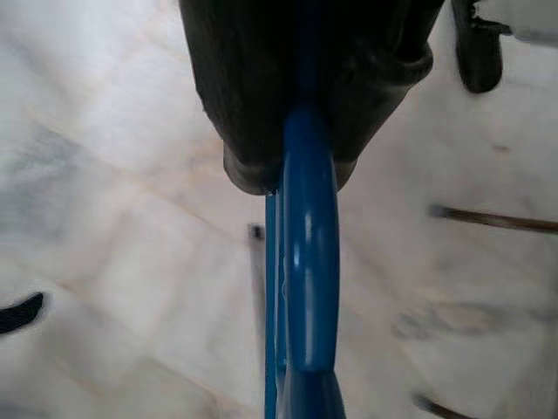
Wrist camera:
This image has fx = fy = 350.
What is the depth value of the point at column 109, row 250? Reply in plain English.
Measured from the camera, the point at column 109, row 250 is 24.7 inches away.
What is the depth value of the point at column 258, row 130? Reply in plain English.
Measured from the camera, the point at column 258, row 130 is 2.6 inches away.
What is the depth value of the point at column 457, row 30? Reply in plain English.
Measured from the camera, the point at column 457, row 30 is 23.6 inches away.
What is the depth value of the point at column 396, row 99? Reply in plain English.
Measured from the camera, the point at column 396, row 99 is 2.6 inches away.
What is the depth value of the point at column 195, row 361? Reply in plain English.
Measured from the camera, the point at column 195, row 361 is 25.9 inches away.
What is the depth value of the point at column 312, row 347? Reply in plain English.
Measured from the camera, the point at column 312, row 347 is 2.4 inches away.
